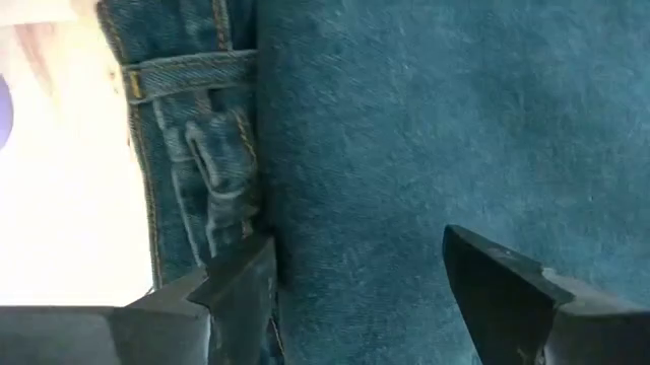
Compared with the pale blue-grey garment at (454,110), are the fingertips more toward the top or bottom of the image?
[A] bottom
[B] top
[A]
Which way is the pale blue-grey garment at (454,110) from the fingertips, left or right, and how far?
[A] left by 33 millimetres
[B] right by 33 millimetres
[B]
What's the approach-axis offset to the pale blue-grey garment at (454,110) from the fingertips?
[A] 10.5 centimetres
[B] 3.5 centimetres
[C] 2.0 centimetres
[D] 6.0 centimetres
[C]
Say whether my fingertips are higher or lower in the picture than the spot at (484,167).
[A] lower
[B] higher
[A]
